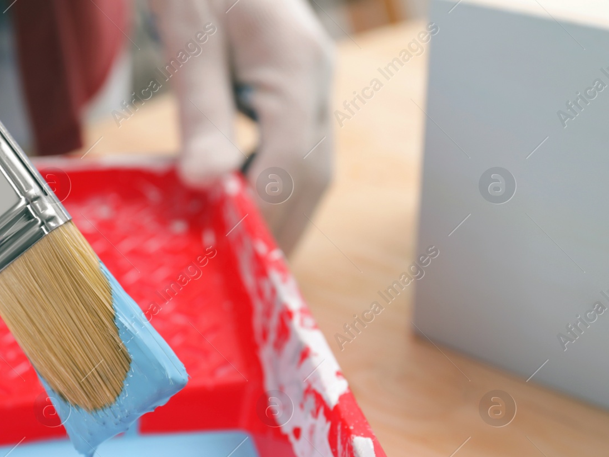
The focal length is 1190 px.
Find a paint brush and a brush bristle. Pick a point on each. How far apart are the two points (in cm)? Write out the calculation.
Paint brush: pixel (34, 266), depth ~ 39.2 cm
Brush bristle: pixel (65, 317), depth ~ 39.4 cm
Difference in the image plane ~ 2.0 cm
Depth difference = 39.4 - 39.2 = 0.2 cm
Straight-line distance = sqrt(difference in the image plane**2 + depth difference**2) = sqrt(2.0**2 + 0.2**2) = 2.0 cm
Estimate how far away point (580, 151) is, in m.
0.426
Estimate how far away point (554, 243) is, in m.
0.447
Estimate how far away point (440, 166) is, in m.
0.476
